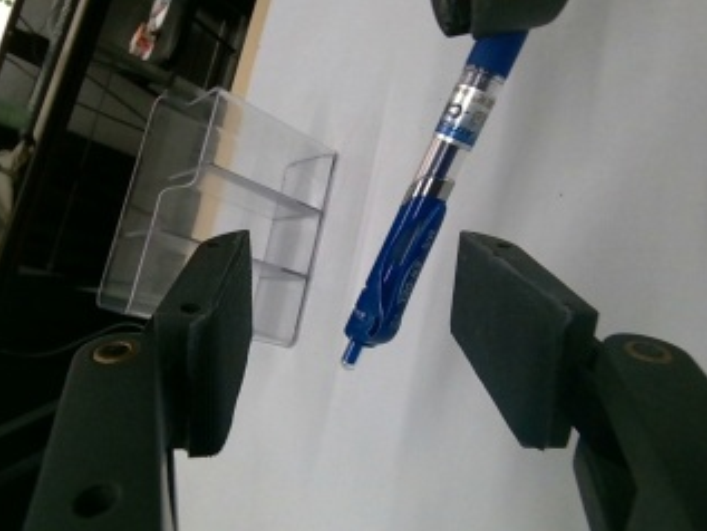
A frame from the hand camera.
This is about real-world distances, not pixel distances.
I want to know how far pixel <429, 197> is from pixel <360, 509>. Just about 15.5 cm.
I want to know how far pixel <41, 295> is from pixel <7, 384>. Just about 28.1 cm.
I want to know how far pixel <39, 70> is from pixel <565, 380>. Just about 172.0 cm.
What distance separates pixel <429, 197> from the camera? The camera is 13.7 cm from pixel <429, 197>.
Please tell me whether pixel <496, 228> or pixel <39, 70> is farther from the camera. Pixel <39, 70> is farther.
